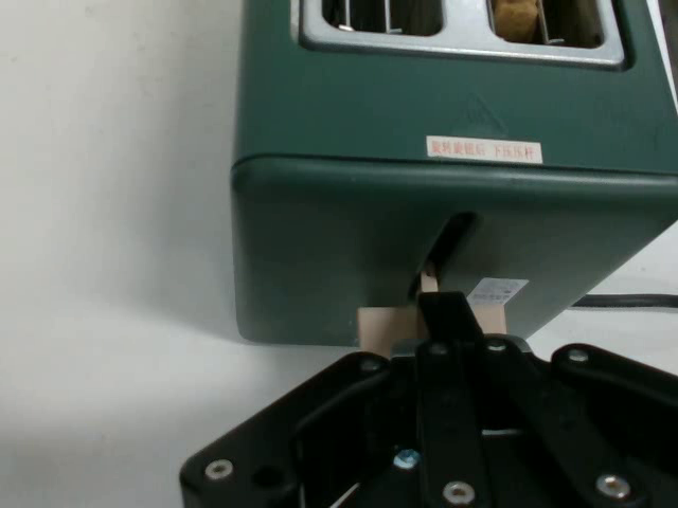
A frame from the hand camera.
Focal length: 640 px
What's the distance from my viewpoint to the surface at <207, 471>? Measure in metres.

0.11 m.

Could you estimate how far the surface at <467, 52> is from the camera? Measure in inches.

7 in.

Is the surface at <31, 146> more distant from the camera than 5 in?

Yes.

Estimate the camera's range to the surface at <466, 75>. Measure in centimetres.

17 cm.

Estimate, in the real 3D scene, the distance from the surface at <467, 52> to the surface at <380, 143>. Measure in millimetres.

39 mm.

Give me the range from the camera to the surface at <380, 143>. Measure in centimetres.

16 cm.

